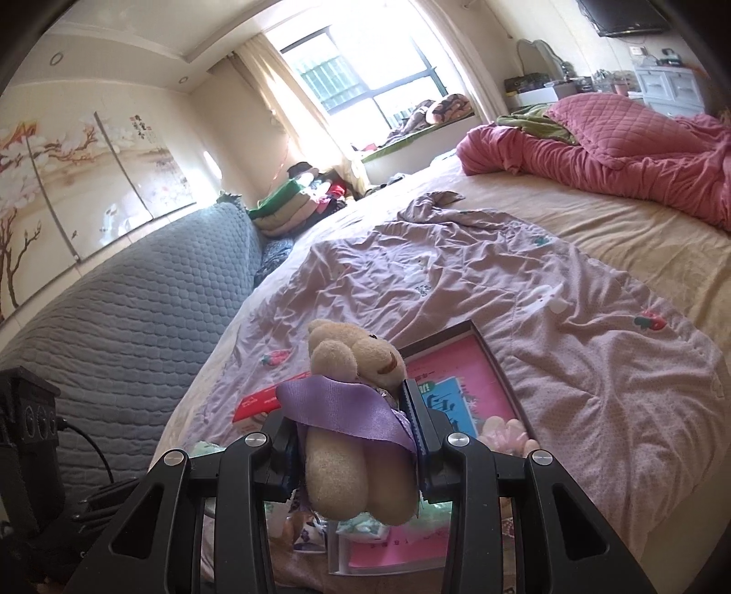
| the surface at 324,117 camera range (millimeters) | 2178 |
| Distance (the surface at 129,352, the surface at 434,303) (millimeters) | 908 |
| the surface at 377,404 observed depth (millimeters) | 85 |
